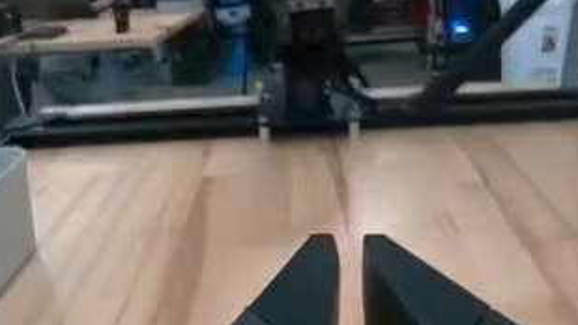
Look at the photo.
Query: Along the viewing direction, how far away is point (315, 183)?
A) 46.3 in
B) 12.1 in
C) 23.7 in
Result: C
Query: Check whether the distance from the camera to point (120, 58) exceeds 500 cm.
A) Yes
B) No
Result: B
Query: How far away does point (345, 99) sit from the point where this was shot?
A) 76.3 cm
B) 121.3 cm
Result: A
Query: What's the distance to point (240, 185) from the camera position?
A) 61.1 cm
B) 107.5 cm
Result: A
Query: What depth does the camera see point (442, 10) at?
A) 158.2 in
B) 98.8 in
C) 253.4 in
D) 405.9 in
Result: A
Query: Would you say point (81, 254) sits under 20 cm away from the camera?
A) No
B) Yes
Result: A
